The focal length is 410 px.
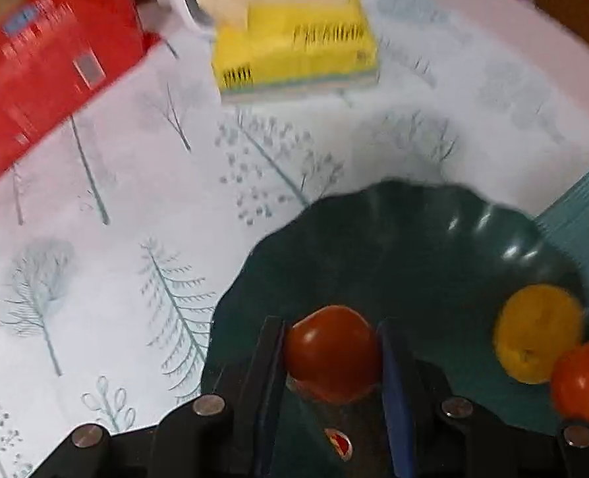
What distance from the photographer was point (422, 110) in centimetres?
30.8

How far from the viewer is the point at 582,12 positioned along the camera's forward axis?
118.8 cm

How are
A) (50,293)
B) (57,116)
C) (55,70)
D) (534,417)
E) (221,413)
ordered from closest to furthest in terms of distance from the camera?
(221,413)
(534,417)
(50,293)
(55,70)
(57,116)

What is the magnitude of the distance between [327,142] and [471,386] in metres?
0.202

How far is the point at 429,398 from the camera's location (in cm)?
8.1

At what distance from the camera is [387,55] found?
0.342 metres

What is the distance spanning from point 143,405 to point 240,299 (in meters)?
0.099

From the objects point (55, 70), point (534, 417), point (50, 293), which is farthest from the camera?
point (55, 70)

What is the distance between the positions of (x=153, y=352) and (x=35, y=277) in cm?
13.4

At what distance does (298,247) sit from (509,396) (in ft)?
0.513

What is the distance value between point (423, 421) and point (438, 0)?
0.454 meters

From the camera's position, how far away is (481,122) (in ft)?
0.972

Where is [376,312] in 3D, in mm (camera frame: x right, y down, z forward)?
(48, 44, 235)

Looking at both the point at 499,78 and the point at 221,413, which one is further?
the point at 499,78

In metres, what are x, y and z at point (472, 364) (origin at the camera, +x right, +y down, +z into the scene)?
(0.103, 0.074, 0.212)

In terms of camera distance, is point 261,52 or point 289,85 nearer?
point 261,52

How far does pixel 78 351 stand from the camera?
0.834ft

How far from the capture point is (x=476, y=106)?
30.4 centimetres

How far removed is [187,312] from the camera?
0.258m

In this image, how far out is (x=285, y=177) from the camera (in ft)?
0.966

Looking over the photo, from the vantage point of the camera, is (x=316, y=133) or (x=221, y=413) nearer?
(x=221, y=413)

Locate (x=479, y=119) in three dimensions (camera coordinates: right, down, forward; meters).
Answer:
(0.151, -0.098, 0.298)

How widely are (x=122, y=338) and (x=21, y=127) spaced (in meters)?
0.244
